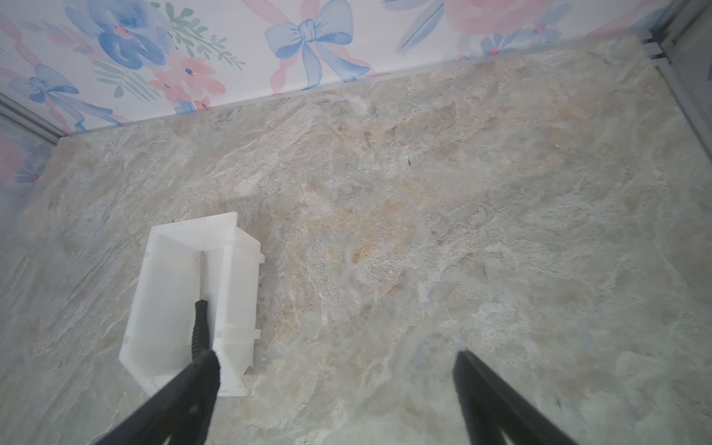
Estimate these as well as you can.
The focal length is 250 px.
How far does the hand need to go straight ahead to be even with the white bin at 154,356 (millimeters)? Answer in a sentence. The along-axis distance from the fingertips to the white bin at 154,356 works out to 127 mm.
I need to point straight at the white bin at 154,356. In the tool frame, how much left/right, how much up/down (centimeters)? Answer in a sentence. The sideways and vertical offset from the gripper's axis to the white bin at 154,356 is 22.1 cm left and 16.7 cm down.
